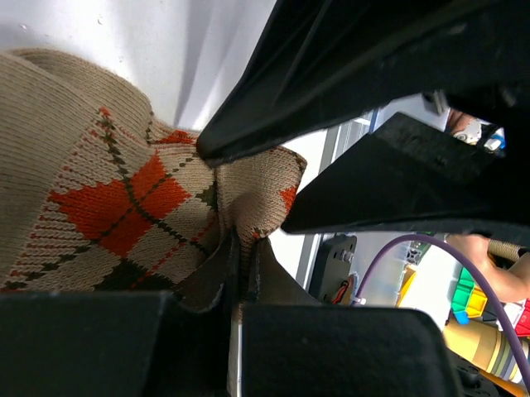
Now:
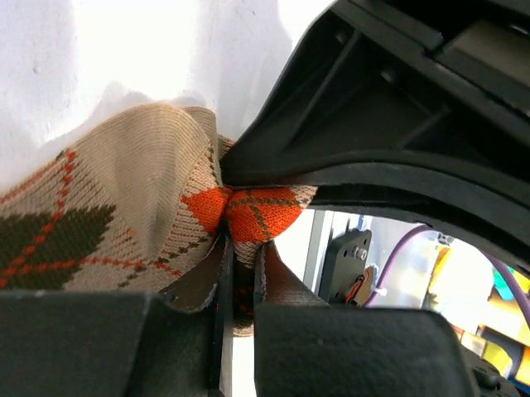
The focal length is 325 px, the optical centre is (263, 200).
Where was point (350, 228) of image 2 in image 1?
[338, 234]
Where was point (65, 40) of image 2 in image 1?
out of view
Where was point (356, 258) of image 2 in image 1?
[344, 261]
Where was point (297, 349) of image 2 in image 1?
on the gripper
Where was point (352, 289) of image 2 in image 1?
[338, 293]
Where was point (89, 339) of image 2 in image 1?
on the gripper
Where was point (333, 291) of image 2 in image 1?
[322, 293]
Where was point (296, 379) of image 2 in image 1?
on the gripper
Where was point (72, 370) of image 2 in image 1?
on the gripper
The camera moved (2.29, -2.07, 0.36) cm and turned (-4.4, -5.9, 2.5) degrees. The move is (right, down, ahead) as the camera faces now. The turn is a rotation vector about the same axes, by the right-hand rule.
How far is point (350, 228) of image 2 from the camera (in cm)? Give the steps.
In image 1: (338, 234)
Lens distortion: small
With the camera's turn undone = (338, 234) rotated by (4.4, 5.9, -2.5) degrees = (375, 205)
Disparity in x = 375 - 350 = 25 px
Pixels from centre = 375 - 263 = 112 px
Depth = (focal length × move right - pixels from centre × move ahead) / disparity = (325 × 2.29 - 112 × 0.36) / 25 = (744.25 - 40.32) / 25 = 703.93 / 25 = 28.2 cm
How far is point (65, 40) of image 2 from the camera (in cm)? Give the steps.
In image 1: out of view, so can't triangulate
Estimated depth ≈ 9.1 cm
